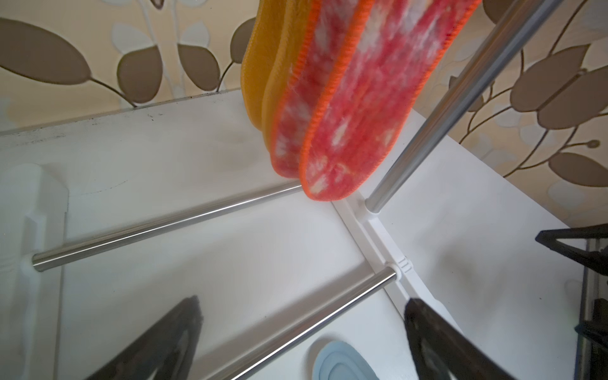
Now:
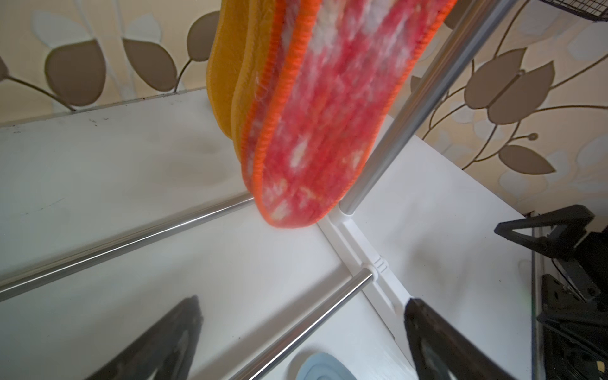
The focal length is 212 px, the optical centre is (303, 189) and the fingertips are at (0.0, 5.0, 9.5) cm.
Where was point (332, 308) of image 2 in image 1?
[351, 302]
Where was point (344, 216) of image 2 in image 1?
[370, 214]
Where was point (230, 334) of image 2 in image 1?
[255, 313]
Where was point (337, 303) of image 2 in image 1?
[356, 298]
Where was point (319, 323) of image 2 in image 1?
[336, 315]
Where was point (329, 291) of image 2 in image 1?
[350, 285]
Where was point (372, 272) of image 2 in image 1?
[396, 272]
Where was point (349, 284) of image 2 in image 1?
[371, 280]
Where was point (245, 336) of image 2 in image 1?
[270, 316]
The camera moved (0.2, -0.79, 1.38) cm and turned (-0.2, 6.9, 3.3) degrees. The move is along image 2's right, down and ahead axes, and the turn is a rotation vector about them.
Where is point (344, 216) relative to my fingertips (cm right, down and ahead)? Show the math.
Match in image 1: (370, 214)
Lens distortion: small
Corrected for the turn = (370, 214) rotated by (0.2, -6.9, -3.3) degrees = (344, 209)
Shift in y = 209 - 216 = -7 px, too small to triangulate
Depth: about 29.0 cm
Right of the camera: about 5.6 cm
Down from the camera: about 3.4 cm
From the fingertips = (right, down, depth) - fingertips = (5.6, 3.4, 29.0) - (0.0, 5.0, 9.5) = (5.6, -1.6, 19.5) cm
Between the fingers? no
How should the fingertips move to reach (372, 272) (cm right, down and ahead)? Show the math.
Match in image 1: (396, 272)
Lens distortion: small
Corrected for the turn = (396, 272) rotated by (0.2, -6.9, -3.3) degrees = (371, 263)
Shift in y = 263 - 272 = -9 px, too small to triangulate
Depth: about 26.7 cm
Right of the camera: about 8.7 cm
Down from the camera: about 9.9 cm
From the fingertips = (right, down, depth) - fingertips = (8.7, 9.9, 26.7) - (0.0, 5.0, 9.5) = (8.7, 4.9, 17.2) cm
Between the fingers? no
